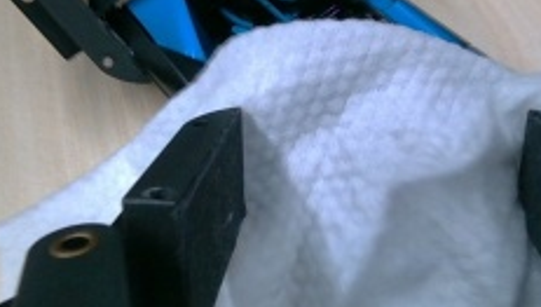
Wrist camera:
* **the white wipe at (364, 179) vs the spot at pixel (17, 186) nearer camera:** The white wipe at (364, 179).
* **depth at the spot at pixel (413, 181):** 95 mm.
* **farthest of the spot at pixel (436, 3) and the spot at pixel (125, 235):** The spot at pixel (436, 3).
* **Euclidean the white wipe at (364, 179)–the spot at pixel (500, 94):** 34 mm.
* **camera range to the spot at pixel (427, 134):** 97 mm.
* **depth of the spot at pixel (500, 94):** 99 mm.
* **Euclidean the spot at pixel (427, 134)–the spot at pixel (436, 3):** 75 mm.
